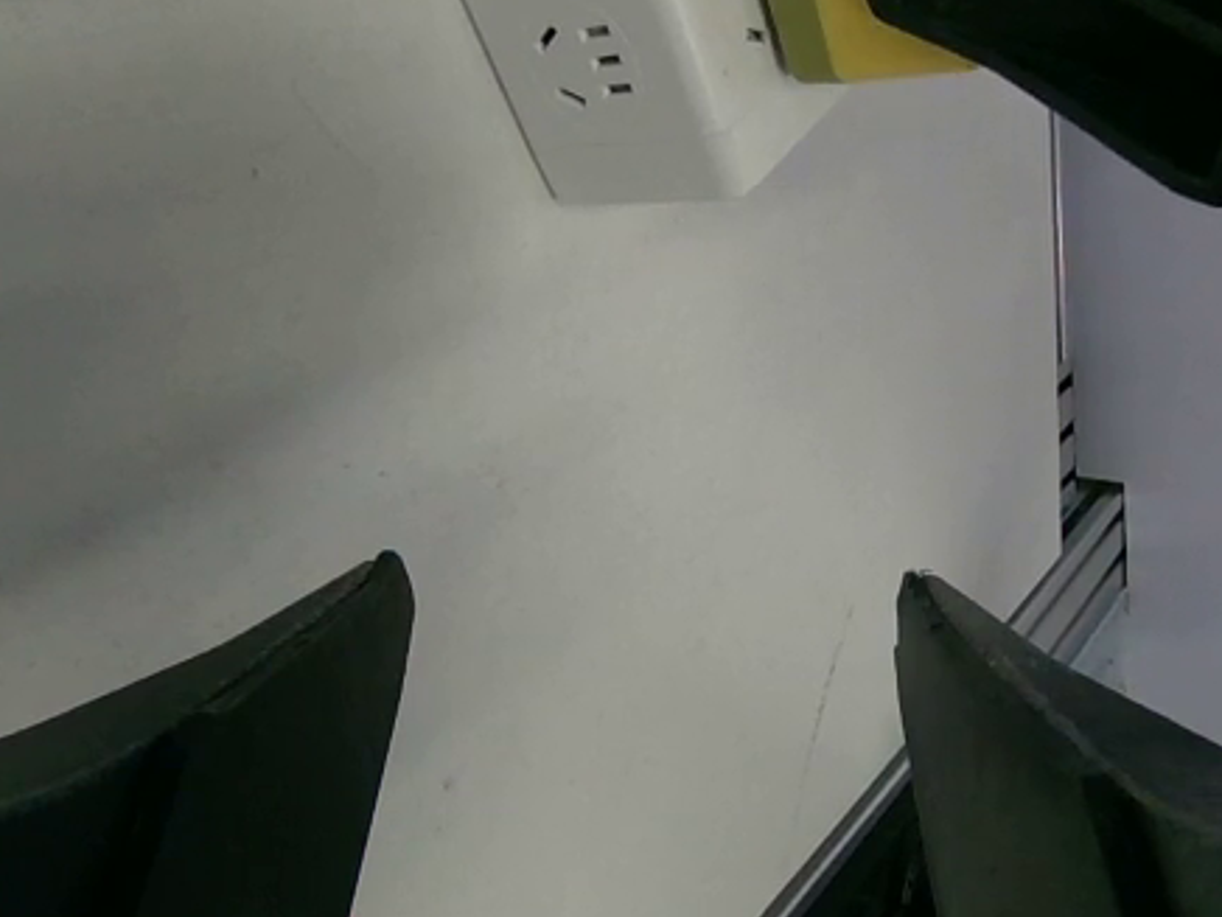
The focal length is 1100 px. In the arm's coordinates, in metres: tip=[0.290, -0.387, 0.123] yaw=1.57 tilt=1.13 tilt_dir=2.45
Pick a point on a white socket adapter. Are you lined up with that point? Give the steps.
White socket adapter: at (620, 18)
Spot straight below the gripper: (219, 509)
Offset right in the image: about 0.061 m
Offset up in the image: about 0.098 m
Image right, in the arm's axes = (cos(yaw), sin(yaw)) = (cos(1.57), sin(1.57)) = (0.001, 1.000)
Image up, in the arm's axes = (-sin(yaw), cos(yaw)) = (-1.000, 0.001)
Move = offset right * image right + offset up * image up = 0.061 * (0.001, 1.000) + 0.098 * (-1.000, 0.001) = (-0.098, 0.061) m
New position = tip + move = (0.290, -0.387) + (-0.098, 0.061) = (0.192, -0.326) m
Length of the move = sqrt((-0.098)^2 + 0.061^2) = 0.115 m
Lined up (within 0.02 m)? 0.115 >= 0.02, so no
